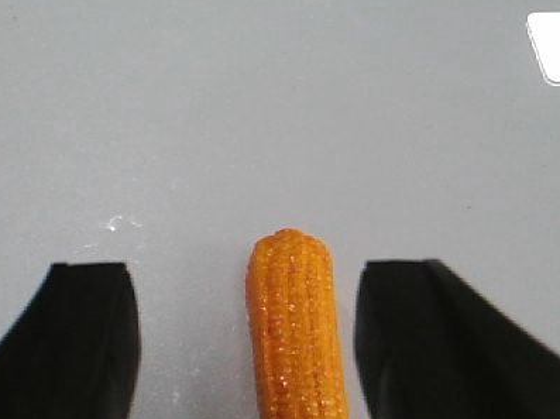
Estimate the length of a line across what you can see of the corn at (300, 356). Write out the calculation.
Physical size ~ 4.1 cm
Edge pixels: (255, 361), (340, 352)
Size in pixels = sqrt((340 - 255)**2 + (361 - 352)**2) = 85 px
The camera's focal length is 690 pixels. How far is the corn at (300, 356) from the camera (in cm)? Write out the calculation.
Depth = focal length * physical size / size in pixels = 690 * 4.1 / 85 = 33.3 cm
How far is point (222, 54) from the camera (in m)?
0.528
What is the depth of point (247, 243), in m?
0.414
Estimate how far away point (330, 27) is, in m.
0.543
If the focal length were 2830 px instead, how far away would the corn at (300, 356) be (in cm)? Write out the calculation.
Depth = focal length * physical size / size in pixels = 2830 * 4.1 / 85 = 136.5 cm
